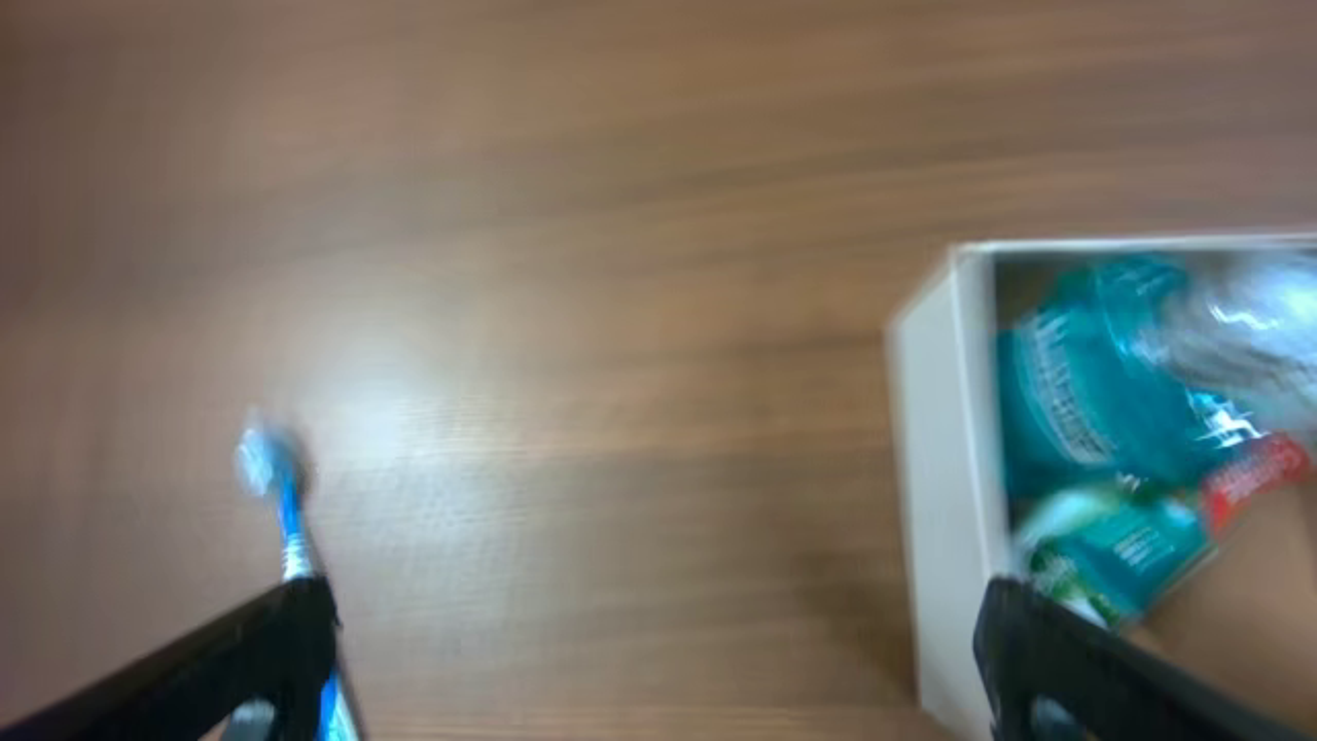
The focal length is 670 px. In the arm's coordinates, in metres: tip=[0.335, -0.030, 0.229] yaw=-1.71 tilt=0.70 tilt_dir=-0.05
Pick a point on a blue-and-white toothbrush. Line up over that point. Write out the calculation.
Blue-and-white toothbrush: at (268, 455)
Spot straight below the gripper: (692, 560)
Offset right in the image ~ -0.225 m
Offset up in the image ~ 0.051 m
Image right, in the arm's axes = (cos(yaw), sin(yaw)) = (cos(-1.71), sin(-1.71)) = (-0.139, -0.990)
Image up, in the arm's axes = (-sin(yaw), cos(yaw)) = (0.990, -0.139)
Move = offset right * image right + offset up * image up = -0.225 * (-0.139, -0.990) + 0.051 * (0.990, -0.139) = (0.082, 0.216) m
New position = tip + move = (0.335, -0.030) + (0.082, 0.216) = (0.417, 0.186) m
Distance to move = sqrt(0.082**2 + 0.216**2) = 0.231 m
Already lined up (within 0.02 m)? 0.231 >= 0.02, so no
